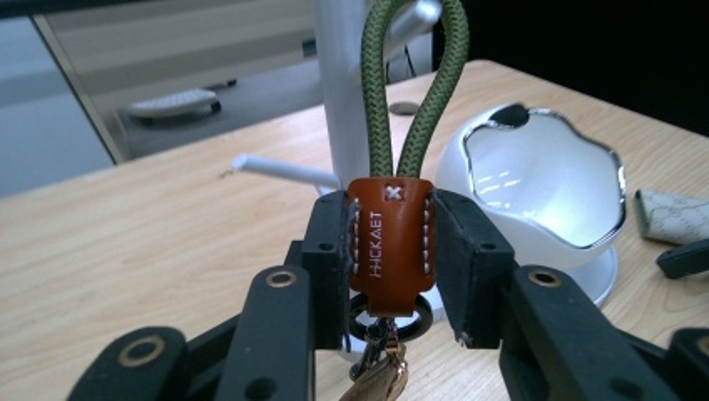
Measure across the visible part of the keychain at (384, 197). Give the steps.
True size ≈ 2.4 cm
Opposite edges: (348, 194), (431, 202)
Size in the image = √((431 - 348)² + (202 - 194)²) = 83 px
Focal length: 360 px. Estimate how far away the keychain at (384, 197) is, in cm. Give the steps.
Distance = focal length · true size / size in the image = 360 · 2.4 / 83 = 10.4 cm
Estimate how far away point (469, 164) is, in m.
0.235
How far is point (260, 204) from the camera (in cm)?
37.5
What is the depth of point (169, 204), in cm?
38.1
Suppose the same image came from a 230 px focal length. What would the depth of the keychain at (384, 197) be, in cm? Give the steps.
Distance = focal length · true size / size in the image = 230 · 2.4 / 83 = 6.7 cm
